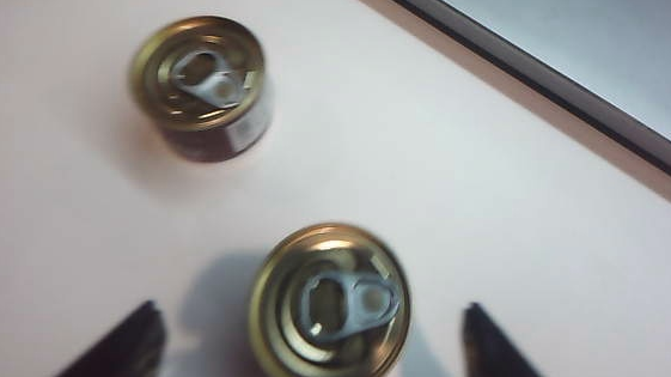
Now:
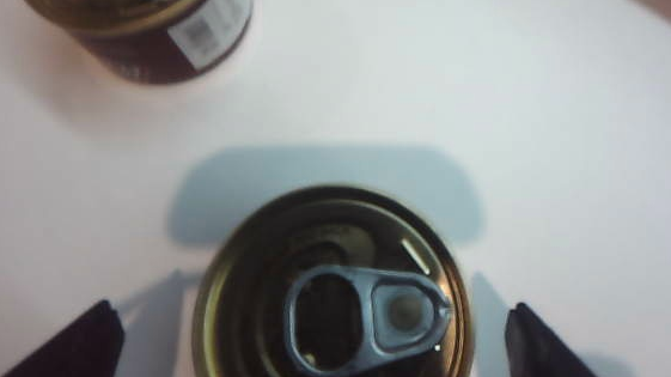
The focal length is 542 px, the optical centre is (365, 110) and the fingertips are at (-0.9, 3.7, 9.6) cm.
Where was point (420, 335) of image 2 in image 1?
[381, 314]
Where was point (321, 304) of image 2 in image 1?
[323, 297]
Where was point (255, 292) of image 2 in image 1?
[284, 288]
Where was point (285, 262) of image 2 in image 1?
[302, 270]
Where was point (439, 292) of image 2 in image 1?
[393, 288]
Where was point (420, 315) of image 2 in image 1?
[381, 302]
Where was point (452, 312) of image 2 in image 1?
[401, 300]
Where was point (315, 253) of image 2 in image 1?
[320, 265]
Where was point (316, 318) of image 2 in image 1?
[320, 305]
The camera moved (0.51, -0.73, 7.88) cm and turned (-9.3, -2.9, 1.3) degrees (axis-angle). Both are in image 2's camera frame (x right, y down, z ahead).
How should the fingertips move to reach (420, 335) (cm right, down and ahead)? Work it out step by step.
Same point in image 1: (381, 314)
Lens distortion: small
With the camera's turn undone = (381, 314) rotated by (9.3, 2.9, -1.3) degrees = (411, 218)
Parallax in y = 218 - 335 = -117 px
Pixels from centre = 218 - 110 = 108 px
Depth = (focal length × move down - pixels from centre × move ahead) / parallax = (542 × (-0.73) - 108 × 7.88) / (-117) = (-395.66 - 851.04) / (-117) = -1246.7 / (-117) = 10.7 cm
Right of the camera = (x - centre x) × depth / focal length = (420 - 365) × 10.7 / 542 = 1.1 cm
Down from the camera = (y - centre y) × depth / focal length = (335 - 110) × 10.7 / 542 = 4.4 cm
From the fingertips = (right, down, depth) - fingertips = (1.1, 4.4, 10.7) - (-0.9, 3.7, 9.6) = (2.0, 0.7, 1.1) cm
Would closing now pinch that exact spot? maybe
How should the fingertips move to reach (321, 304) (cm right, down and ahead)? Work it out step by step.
Same point in image 1: (323, 297)
Lens distortion: small
With the camera's turn undone = (323, 297) rotated by (9.3, 2.9, -1.3) degrees = (355, 203)
Parallax in y = 203 - 304 = -101 px
Pixels from centre = 203 - 110 = 93 px
Depth = (focal length × move down - pixels from centre × move ahead) / parallax = (542 × (-0.73) - 93 × 7.88) / (-101) = (-395.66 - 732.84) / (-101) = -1128.5 / (-101) = 11.2 cm
Right of the camera = (x - centre x) × depth / focal length = (321 - 365) × 11.2 / 542 = -0.9 cm
Down from the camera = (y - centre y) × depth / focal length = (304 - 110) × 11.2 / 542 = 4.0 cm
From the fingertips = (right, down, depth) - fingertips = (-0.9, 4.0, 11.2) - (-0.9, 3.7, 9.6) = (0.0, 0.3, 1.6) cm
Would closing now pinch that exact spot? maybe
